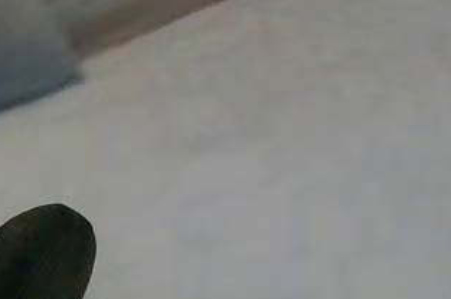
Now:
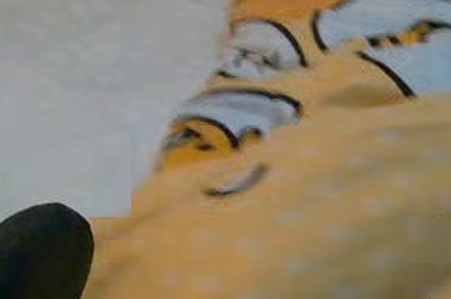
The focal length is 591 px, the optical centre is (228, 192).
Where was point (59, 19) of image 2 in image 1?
[330, 101]
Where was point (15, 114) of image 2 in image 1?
[326, 217]
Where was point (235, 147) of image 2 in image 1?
out of view
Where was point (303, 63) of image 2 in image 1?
out of view
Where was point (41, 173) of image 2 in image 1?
out of view
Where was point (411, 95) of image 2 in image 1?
out of view
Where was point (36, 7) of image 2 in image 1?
[296, 86]
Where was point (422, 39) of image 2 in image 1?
out of view
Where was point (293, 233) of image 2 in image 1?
out of view
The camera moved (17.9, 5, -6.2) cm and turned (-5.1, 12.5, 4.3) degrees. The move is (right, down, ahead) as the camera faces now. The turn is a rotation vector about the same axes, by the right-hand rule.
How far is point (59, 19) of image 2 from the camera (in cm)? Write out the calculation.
Match in image 1: (330, 101)
Lens distortion: small
With the camera's turn undone = (330, 101) rotated by (5.1, -12.5, -4.3) degrees = (192, 45)
Disparity in x = 192 - 59 = 133 px
Pixels from centre = 192 - 228 = -36 px
Depth = (focal length * move right - pixels from centre * move ahead) / disparity = (591 * 17.9 - (-36) * (-6.2)) / 133 = (10578.9 - 223.2) / 133 = 10355.7 / 133 = 77.9 cm
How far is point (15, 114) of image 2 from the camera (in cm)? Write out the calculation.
Match in image 1: (326, 217)
Lens distortion: small
With the camera's turn undone = (326, 217) rotated by (5.1, -12.5, -4.3) degrees = (196, 162)
Disparity in x = 196 - 15 = 181 px
Pixels from centre = 196 - 228 = -32 px
Depth = (focal length * move right - pixels from centre * move ahead) / disparity = (591 * 17.9 - (-32) * (-6.2)) / 181 = (10578.9 - 198.4) / 181 = 10380.5 / 181 = 57.4 cm
